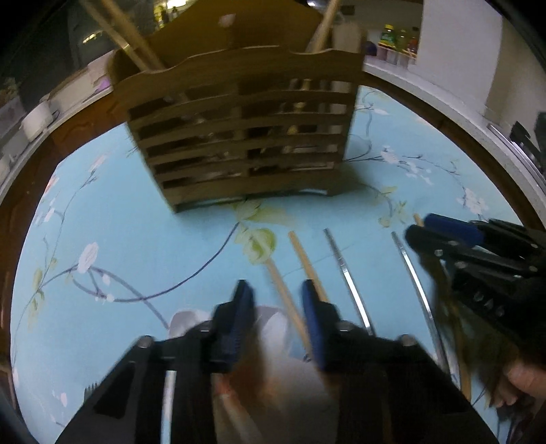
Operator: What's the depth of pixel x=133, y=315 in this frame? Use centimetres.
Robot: About 10.7 cm.
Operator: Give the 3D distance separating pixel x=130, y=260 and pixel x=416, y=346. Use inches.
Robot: About 7.2 in.
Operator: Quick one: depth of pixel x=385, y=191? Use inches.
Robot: About 6.6 in.
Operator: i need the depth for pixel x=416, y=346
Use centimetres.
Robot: About 6.1 cm.
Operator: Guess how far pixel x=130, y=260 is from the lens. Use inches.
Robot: About 5.2 in.
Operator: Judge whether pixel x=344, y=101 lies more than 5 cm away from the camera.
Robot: Yep.
